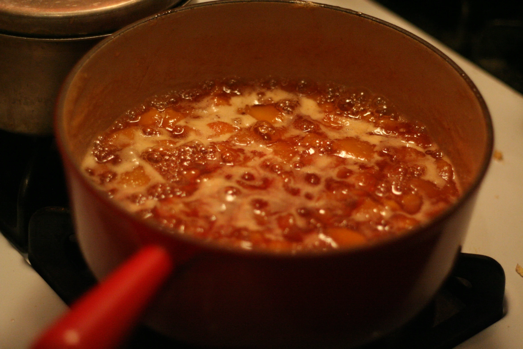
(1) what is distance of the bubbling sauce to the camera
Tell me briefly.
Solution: Measured from the camera, the bubbling sauce is 0.383m away.
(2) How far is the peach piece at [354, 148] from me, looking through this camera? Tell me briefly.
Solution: The peach piece at [354, 148] appears at a camera distance of 0.399m.
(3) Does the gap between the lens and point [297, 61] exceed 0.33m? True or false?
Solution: true
